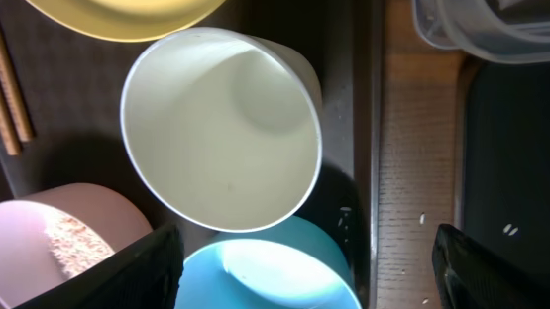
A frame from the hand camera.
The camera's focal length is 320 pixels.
Gripper aimed at the cup at (223,126), within 1 inch? Reply YES or NO.
=> NO
In this wrist-cam shot, is the black tray at (545,156) right of the fingers? Reply YES or NO.
=> YES
How far left or right should I steer the arm to line up with the blue bowl at (269,279)?
=> left 1.1 inches
Gripper-frame vertical error to the blue bowl at (269,279)?
=> down 5.0 inches
Guess how far the cup at (223,126) is from the lens.
=> 7.0 inches
Determine if the end effector, advanced 2 inches along its pointing direction, would still be short of the blue bowl at (269,279). Reply YES or NO.
=> YES
